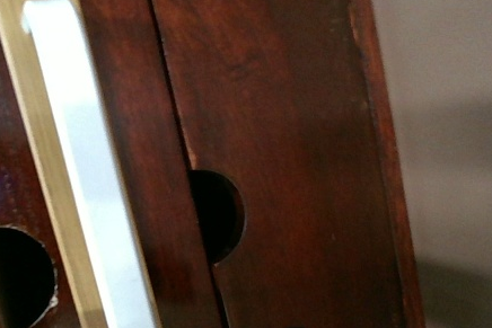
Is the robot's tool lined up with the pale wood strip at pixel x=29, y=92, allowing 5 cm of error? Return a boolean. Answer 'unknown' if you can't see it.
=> False
